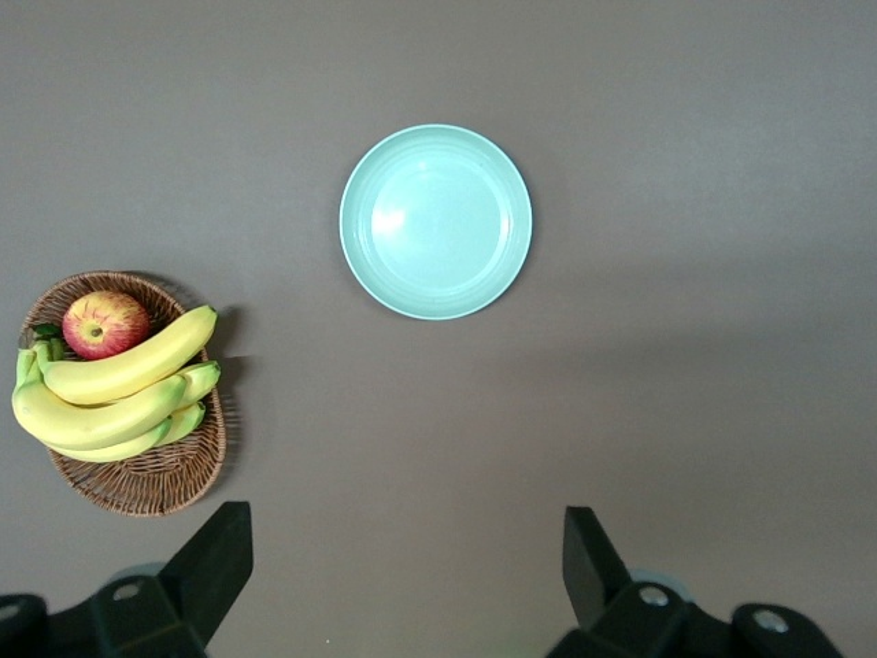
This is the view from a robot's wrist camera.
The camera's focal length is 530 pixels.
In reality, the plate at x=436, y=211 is 19.8 centimetres wide.
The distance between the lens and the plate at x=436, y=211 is 56.4 centimetres.
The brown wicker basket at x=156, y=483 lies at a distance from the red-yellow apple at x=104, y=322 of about 20.4 centimetres.
